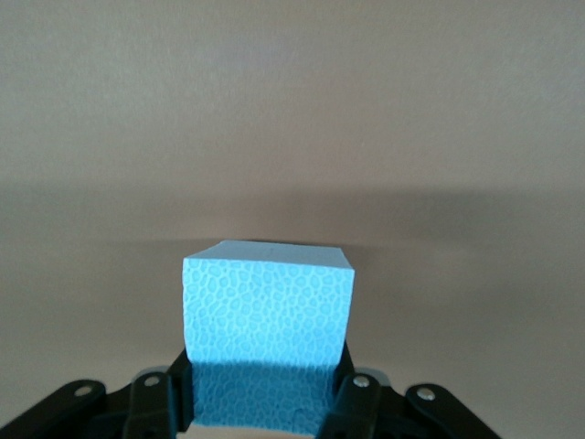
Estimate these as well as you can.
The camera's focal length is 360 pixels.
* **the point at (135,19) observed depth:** 17.4 centimeters
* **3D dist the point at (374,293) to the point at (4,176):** 21.6 centimeters
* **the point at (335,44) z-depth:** 17.5 centimeters
